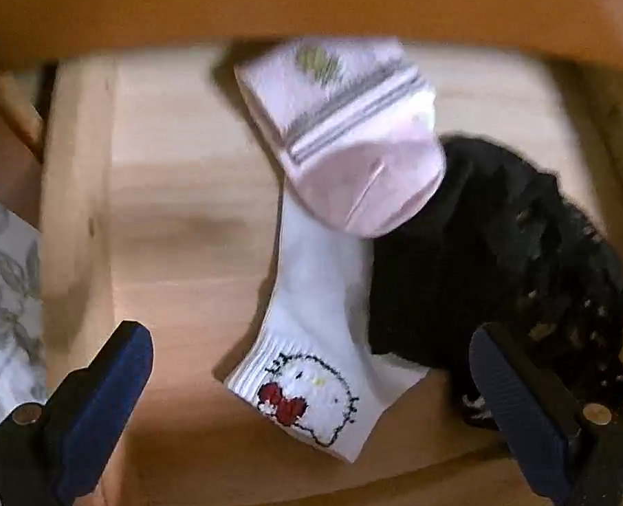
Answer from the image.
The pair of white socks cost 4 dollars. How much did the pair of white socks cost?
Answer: 4 dollars
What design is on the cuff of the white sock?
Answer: A cartoon cat face with a red bow
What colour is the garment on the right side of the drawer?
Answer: The garment on the right is black.
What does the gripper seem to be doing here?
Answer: It seems to be picking up or putting away socks in a wooden drawer.
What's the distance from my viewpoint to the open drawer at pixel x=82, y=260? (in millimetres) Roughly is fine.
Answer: Maybe 144mm.
